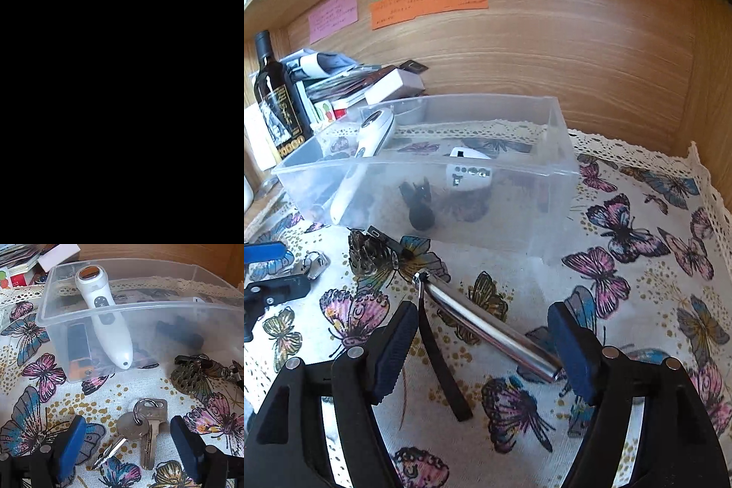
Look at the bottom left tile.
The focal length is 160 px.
Input: I want to know how far the dark orange gadget at (79, 349) is from the white wand at (103, 317).
Output: Approximately 3 centimeters.
Input: Let me check the distance from the butterfly cloth at (48, 392) to the spot at pixel (231, 458).
Output: Approximately 15 centimeters.
Input: From this vantage point, how far off is the white wand at (103, 317)?
Output: Approximately 9 centimeters.
